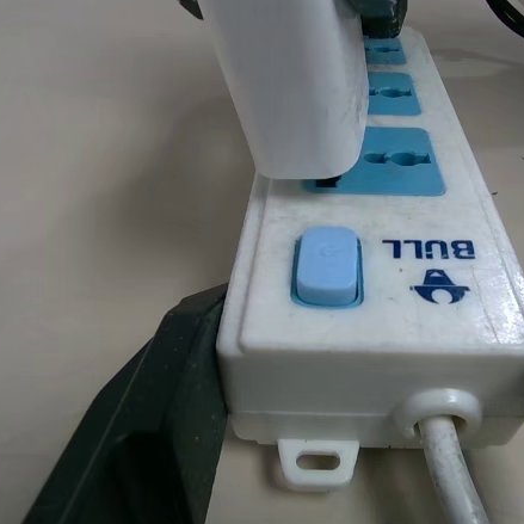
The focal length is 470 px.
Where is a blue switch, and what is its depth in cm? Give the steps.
Pixel: (326, 266)
Edge pixels: (294, 267), (359, 267)
Span in the image = 359 - 294 = 65 px
Actual span ≈ 1.2 cm
Distance = focal length · actual span / span in the image = 470 · 1.2 / 65 = 8.7 cm
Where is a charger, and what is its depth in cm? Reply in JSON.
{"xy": [291, 79], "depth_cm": 7.8}
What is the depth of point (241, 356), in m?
0.08
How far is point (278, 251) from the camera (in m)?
0.09
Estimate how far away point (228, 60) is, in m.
0.08
